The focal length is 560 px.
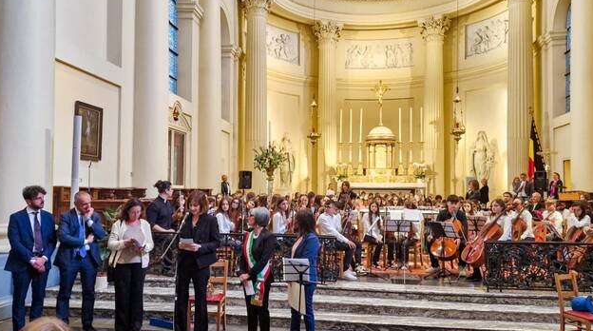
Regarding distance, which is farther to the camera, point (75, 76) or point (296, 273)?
point (75, 76)

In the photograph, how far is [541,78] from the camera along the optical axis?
1984 centimetres

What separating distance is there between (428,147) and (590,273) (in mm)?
16755

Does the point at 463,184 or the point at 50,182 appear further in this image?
the point at 463,184

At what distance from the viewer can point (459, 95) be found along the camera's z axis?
2497 centimetres

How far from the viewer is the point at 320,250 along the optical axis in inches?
361

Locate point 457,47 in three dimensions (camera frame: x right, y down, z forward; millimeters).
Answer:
(7294, -5357, 25217)

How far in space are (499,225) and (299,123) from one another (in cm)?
1737

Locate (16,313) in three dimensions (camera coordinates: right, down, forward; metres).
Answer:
(-3.19, 1.68, 6.39)

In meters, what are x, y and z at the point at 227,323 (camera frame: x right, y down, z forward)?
(-0.94, 2.17, 7.68)

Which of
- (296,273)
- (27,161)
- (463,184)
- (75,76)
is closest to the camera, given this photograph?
(296,273)

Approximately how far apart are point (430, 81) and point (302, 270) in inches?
794

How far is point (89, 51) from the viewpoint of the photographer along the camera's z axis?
11474mm

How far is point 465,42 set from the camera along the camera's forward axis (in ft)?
81.6

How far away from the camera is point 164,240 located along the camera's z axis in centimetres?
919

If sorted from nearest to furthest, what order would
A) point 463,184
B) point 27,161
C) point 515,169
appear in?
point 27,161 → point 515,169 → point 463,184

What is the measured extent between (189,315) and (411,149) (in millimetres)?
20103

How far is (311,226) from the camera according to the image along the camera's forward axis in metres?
6.26

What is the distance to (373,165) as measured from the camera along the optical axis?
2371 cm

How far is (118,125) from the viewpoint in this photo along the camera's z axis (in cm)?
1248

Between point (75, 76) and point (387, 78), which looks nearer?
point (75, 76)

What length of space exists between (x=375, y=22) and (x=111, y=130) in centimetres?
1706

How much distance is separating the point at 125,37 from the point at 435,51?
1574 centimetres
